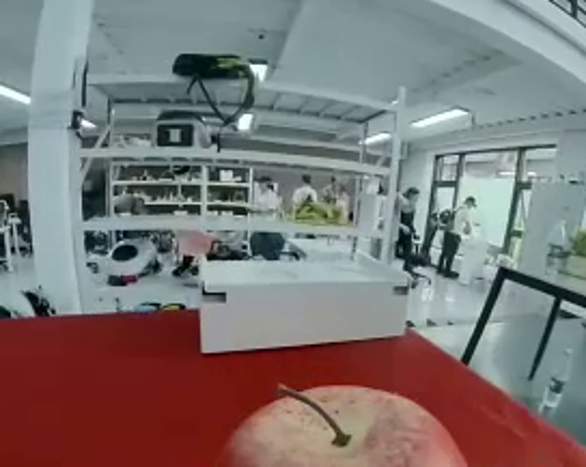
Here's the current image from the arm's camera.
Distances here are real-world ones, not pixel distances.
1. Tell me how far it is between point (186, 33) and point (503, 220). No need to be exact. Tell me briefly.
Estimated: 5.3m.
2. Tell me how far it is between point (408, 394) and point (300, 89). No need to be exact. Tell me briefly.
Estimated: 2.0m.
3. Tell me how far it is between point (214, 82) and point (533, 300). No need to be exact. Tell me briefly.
Estimated: 4.0m.
